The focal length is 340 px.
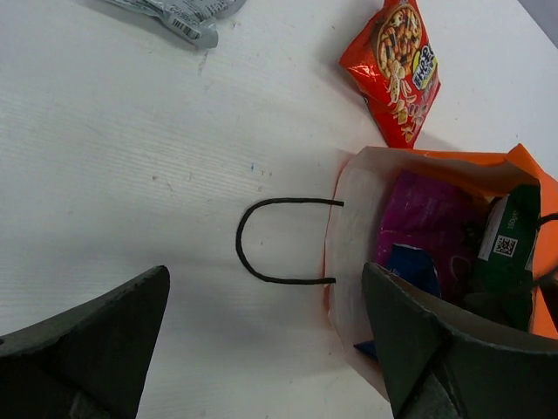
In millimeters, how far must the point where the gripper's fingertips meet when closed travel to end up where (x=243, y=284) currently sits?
141

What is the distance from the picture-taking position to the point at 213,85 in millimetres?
254

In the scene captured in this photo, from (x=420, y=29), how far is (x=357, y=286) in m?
0.260

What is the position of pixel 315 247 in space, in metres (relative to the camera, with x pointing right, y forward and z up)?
(0.029, 0.322, -0.033)

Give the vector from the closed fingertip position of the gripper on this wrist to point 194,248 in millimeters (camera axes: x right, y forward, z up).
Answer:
(-60, 108, -3)

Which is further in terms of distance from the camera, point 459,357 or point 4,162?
point 4,162

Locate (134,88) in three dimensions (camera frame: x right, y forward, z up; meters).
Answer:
(-0.100, 0.224, 0.082)

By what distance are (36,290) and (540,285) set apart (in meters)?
0.321

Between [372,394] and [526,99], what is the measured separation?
0.511m

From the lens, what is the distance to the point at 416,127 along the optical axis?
0.356 metres

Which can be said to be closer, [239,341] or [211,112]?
[211,112]

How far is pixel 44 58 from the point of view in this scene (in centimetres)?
19.6

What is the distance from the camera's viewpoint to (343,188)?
334 millimetres

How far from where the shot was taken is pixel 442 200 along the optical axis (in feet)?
1.081

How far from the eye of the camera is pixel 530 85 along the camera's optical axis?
55.0 centimetres

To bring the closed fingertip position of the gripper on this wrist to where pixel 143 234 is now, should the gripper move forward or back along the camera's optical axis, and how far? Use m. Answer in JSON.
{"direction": "forward", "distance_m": 0.087}

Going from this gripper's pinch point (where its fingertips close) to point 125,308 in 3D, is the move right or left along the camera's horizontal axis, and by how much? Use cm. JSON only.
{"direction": "left", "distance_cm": 4.1}

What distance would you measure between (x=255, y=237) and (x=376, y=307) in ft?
0.554

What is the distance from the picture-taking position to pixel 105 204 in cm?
22.0

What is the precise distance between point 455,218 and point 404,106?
12.1 centimetres

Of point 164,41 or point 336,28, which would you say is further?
point 336,28

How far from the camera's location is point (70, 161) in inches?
8.17

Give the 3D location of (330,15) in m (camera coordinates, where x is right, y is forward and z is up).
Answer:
(0.043, 0.311, 0.181)

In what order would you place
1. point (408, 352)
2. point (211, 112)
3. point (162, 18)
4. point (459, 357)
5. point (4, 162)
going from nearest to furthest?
point (459, 357)
point (408, 352)
point (4, 162)
point (162, 18)
point (211, 112)

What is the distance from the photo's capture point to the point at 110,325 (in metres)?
0.095

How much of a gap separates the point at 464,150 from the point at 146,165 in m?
0.406

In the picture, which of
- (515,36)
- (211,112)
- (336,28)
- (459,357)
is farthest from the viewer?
(515,36)
